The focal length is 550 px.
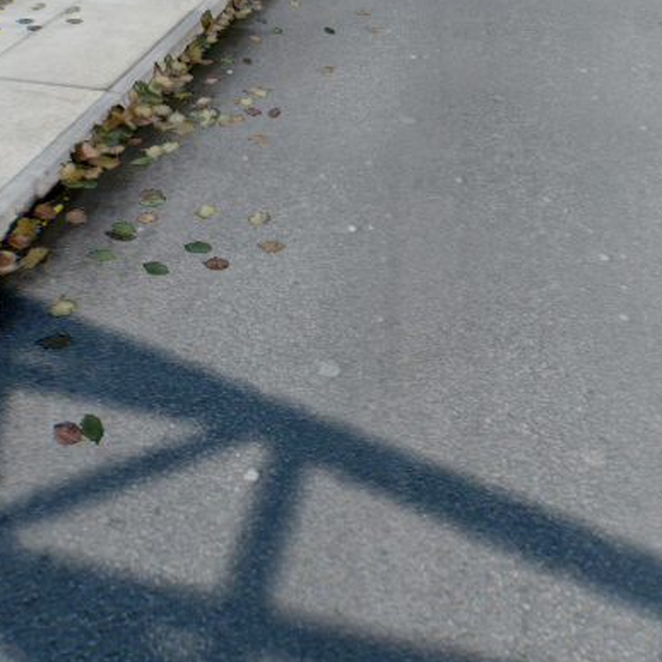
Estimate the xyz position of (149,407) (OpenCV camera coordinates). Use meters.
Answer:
(-0.93, 0.38, 3.02)

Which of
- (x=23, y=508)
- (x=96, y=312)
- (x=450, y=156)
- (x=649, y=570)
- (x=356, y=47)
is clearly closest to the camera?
(x=649, y=570)

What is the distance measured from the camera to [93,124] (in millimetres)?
4374

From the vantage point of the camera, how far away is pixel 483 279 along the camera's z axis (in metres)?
3.43

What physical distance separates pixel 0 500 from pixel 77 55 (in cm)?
417

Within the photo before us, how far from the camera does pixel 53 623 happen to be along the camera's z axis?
2.47 m

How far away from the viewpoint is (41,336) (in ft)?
11.0

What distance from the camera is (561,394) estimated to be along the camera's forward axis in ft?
9.59

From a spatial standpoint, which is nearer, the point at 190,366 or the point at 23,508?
the point at 23,508

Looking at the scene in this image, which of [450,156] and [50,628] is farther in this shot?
[450,156]

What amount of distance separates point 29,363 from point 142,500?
1.12 m

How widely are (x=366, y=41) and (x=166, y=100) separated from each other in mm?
2205

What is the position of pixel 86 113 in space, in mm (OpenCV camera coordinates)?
(-1991, -1795, 4432)

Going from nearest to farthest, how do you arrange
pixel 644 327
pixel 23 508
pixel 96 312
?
1. pixel 23 508
2. pixel 644 327
3. pixel 96 312

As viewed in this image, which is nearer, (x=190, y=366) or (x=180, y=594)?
(x=180, y=594)

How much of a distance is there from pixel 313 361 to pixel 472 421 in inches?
36.2

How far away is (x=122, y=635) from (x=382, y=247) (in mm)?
2436

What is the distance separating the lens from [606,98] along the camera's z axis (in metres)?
4.66

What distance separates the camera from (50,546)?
2647mm

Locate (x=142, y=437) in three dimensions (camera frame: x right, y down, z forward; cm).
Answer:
(-93, 51, 293)

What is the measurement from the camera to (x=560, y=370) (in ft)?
9.87

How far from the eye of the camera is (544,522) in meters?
2.56

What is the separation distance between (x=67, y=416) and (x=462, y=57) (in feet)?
15.6
